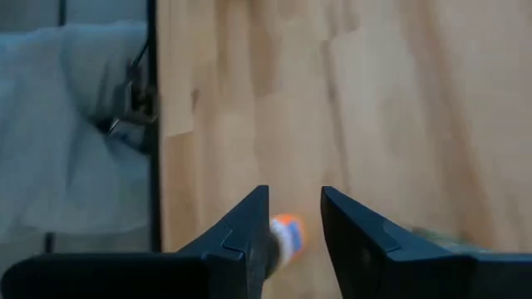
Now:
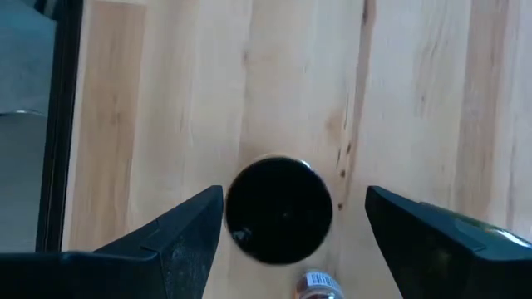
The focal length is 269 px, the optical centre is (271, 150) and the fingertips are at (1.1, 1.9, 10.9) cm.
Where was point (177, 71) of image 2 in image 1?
[216, 168]
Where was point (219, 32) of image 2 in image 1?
[236, 136]
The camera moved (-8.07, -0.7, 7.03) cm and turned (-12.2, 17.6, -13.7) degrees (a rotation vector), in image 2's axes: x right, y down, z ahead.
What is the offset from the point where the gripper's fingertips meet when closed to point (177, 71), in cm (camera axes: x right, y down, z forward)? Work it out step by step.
Match in image 1: (216, 168)
Lens distortion: small
Without the rotation = (216, 168) rotated by (12.2, -17.6, 13.7) degrees = (124, 83)
Shift in x = 124 - 177 = -53 px
Pixels from centre = 124 - 271 = -147 px
Depth = (focal length * move right - pixels from centre * move ahead) / shift = (269 * (-8.07) - (-147) * 7.03) / (-53) = (-2170.83 - (-1033.41)) / (-53) = -1137.42 / (-53) = 21.5 cm
Right of the camera = (x - centre x) * depth / focal length = (177 - 271) * 21.5 / 269 = -7.5 cm
Down from the camera = (y - centre y) * depth / focal length = (71 - 150) * 21.5 / 269 = -6.3 cm
From the fingertips = (right, down, depth) - fingertips = (-7.5, -6.3, 21.5) - (1.1, 1.9, 10.9) = (-8.6, -8.2, 10.6) cm
Between the fingers? no
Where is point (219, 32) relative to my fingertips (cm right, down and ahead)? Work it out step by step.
Match in image 1: (236, 136)
Lens distortion: small
Without the rotation = (236, 136) rotated by (12.2, -17.6, 13.7) degrees = (155, 53)
Shift in x = 155 - 219 = -64 px
Pixels from centre = 155 - 271 = -116 px
Depth = (focal length * move right - pixels from centre * move ahead) / shift = (269 * (-8.07) - (-116) * 7.03) / (-64) = (-2170.83 - (-815.48)) / (-64) = -1355.35 / (-64) = 21.2 cm
Right of the camera = (x - centre x) * depth / focal length = (219 - 271) * 21.2 / 269 = -4.1 cm
Down from the camera = (y - centre y) * depth / focal length = (32 - 150) * 21.2 / 269 = -9.3 cm
From the fingertips = (right, down, depth) - fingertips = (-4.1, -9.3, 21.2) - (1.1, 1.9, 10.9) = (-5.2, -11.2, 10.3) cm
Between the fingers? no
